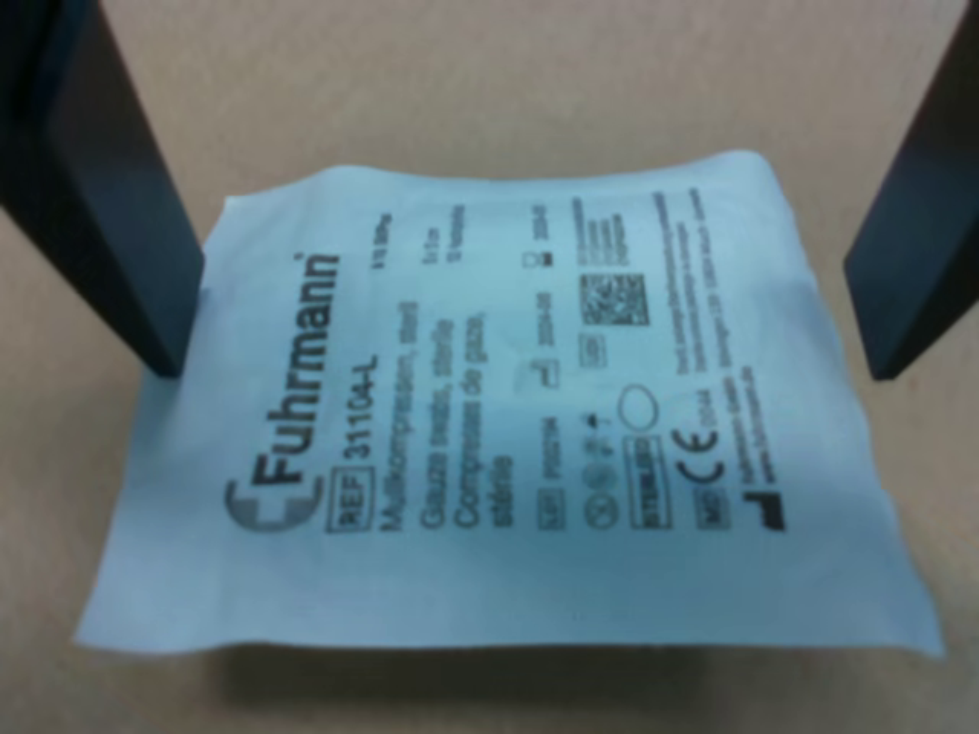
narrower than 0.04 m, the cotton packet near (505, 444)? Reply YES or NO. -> NO
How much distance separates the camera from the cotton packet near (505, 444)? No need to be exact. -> approximately 0.10 m
